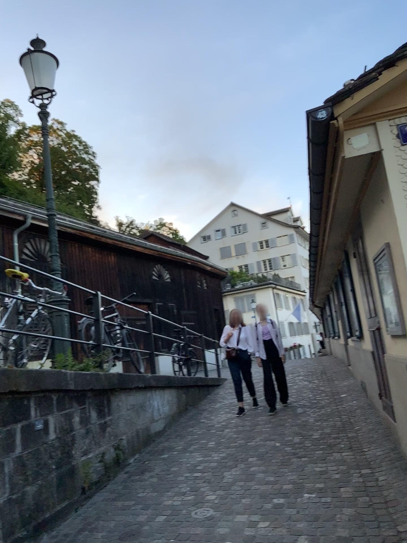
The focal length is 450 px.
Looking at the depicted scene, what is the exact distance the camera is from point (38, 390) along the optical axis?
149 inches

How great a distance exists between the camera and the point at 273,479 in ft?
13.8

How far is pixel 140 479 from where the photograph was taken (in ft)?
15.2

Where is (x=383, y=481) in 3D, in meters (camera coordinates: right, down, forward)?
(1.54, 1.83, 3.84)

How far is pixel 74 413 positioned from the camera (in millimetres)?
4348

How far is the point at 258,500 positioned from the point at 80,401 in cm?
193

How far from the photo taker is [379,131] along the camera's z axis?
3.31m

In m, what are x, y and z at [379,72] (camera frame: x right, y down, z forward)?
(1.21, -1.32, 3.08)

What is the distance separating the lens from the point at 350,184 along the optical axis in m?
3.89

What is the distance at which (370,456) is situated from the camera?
176 inches

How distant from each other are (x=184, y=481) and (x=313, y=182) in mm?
3153

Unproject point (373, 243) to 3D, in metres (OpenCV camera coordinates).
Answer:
(1.51, -0.19, 4.01)

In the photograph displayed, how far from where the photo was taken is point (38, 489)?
3652mm

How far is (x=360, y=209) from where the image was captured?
14.1 ft
